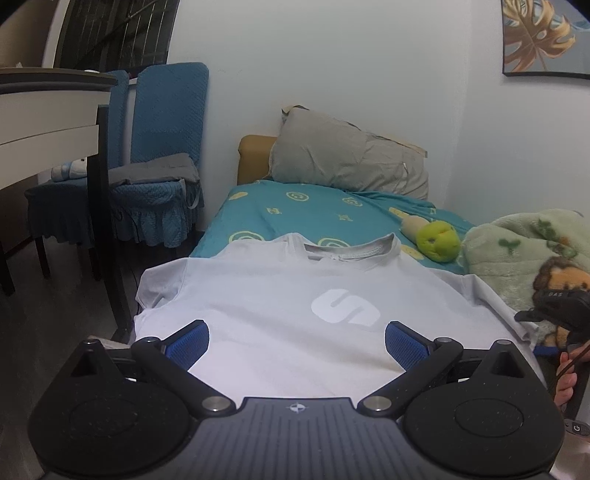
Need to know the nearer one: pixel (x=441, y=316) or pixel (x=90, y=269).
Pixel (x=441, y=316).
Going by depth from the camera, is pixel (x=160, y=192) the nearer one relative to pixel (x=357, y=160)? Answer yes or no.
Yes.
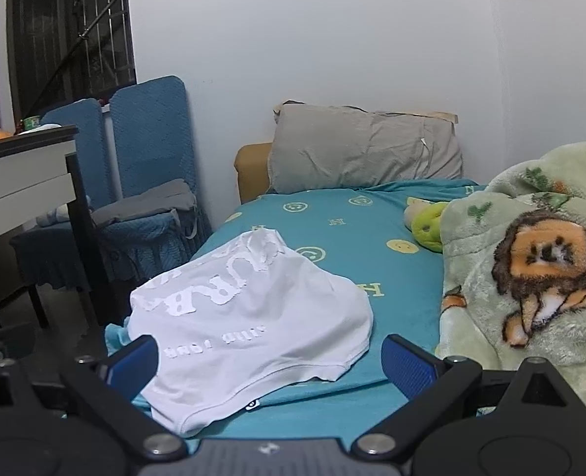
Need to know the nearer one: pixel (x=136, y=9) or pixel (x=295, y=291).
Pixel (x=295, y=291).
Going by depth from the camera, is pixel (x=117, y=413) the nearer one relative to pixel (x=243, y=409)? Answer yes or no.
Yes.
